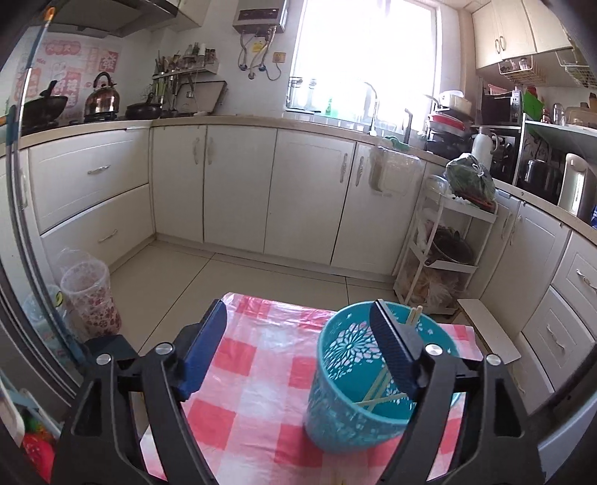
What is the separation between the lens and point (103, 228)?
820mm

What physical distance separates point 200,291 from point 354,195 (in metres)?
0.880

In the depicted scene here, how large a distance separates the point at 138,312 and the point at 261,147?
3.136 feet

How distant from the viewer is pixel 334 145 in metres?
0.991

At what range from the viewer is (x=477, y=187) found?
2.353 ft

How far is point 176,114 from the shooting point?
1286mm

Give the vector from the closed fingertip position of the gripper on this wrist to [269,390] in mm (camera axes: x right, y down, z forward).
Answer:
(-36, 159, 125)

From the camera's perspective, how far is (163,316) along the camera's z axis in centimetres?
83.6

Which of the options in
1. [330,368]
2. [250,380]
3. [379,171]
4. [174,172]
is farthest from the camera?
[174,172]

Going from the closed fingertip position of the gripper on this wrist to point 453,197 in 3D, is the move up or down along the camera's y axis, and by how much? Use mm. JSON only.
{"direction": "up", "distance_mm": 225}

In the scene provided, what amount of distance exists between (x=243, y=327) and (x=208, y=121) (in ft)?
3.439

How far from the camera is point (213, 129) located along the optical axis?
1000 millimetres

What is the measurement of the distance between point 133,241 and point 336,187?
46.04 inches

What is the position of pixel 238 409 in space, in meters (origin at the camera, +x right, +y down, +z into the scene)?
(-0.072, 0.205, 0.221)

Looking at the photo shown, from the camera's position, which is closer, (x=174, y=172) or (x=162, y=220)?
(x=174, y=172)

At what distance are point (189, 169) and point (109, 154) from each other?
0.463m

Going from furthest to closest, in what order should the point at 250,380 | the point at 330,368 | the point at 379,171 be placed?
the point at 379,171
the point at 250,380
the point at 330,368

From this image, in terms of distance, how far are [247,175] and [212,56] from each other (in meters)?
1.105

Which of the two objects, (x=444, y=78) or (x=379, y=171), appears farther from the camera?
(x=444, y=78)

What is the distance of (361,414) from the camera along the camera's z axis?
10.9cm

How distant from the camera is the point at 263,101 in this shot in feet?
4.528

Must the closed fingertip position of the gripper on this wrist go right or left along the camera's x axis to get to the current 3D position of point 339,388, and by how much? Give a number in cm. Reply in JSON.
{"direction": "right", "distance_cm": 5.7}

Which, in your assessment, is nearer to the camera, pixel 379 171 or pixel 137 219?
pixel 379 171

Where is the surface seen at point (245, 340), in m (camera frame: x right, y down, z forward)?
(-0.079, 0.149, 0.324)

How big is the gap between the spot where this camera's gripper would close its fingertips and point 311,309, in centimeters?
29.6

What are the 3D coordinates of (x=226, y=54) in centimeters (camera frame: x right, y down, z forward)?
(-51.8, -139.0, 120.8)

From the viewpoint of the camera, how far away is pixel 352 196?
1.083m
